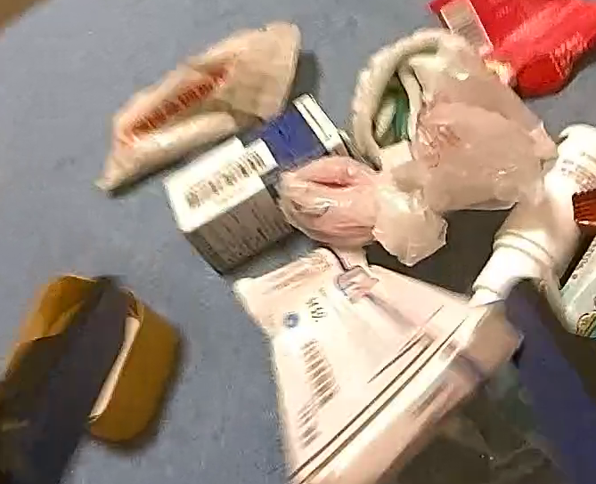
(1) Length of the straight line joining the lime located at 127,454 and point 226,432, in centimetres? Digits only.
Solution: No lime visible.
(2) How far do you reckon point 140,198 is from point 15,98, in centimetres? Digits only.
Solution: 20.7
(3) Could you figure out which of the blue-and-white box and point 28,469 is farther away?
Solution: blue-and-white box
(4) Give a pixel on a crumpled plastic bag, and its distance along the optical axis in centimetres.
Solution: 462,149, 17.0 cm
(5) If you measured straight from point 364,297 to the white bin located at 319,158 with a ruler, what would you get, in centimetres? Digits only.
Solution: No white bin visible.
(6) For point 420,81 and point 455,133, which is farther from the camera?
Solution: point 420,81
